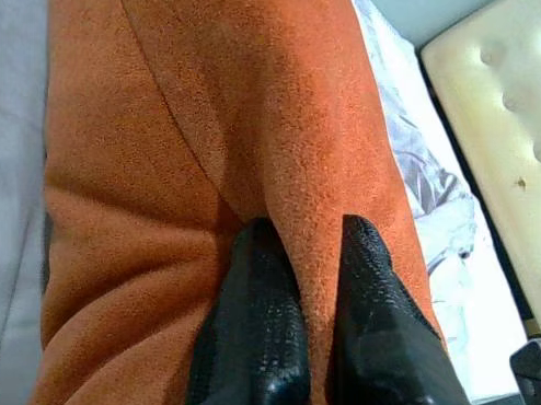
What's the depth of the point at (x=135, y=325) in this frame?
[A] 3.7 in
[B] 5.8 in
[A] 3.7 in
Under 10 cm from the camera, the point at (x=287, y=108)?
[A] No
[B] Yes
[B] Yes
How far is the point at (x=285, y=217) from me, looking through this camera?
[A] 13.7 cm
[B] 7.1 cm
[B] 7.1 cm
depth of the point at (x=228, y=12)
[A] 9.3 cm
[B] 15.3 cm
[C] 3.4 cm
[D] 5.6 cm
[A] 9.3 cm
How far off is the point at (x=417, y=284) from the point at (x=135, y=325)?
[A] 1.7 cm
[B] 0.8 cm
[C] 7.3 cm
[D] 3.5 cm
[C] 7.3 cm
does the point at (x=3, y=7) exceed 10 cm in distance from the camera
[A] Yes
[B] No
[A] Yes
